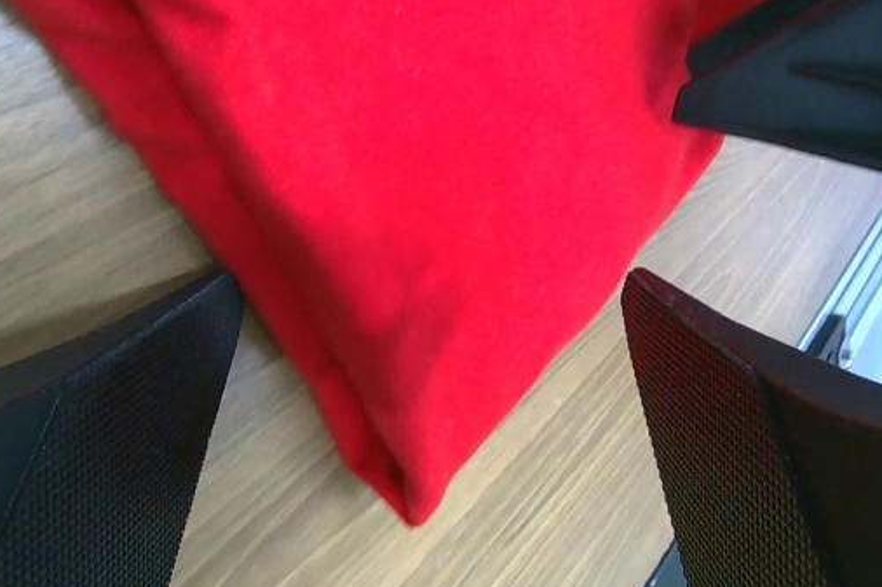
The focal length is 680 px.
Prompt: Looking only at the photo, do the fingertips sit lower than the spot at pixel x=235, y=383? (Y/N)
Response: N

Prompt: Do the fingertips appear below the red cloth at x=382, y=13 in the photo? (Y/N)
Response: Y

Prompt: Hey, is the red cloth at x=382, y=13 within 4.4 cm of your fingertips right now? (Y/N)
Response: N

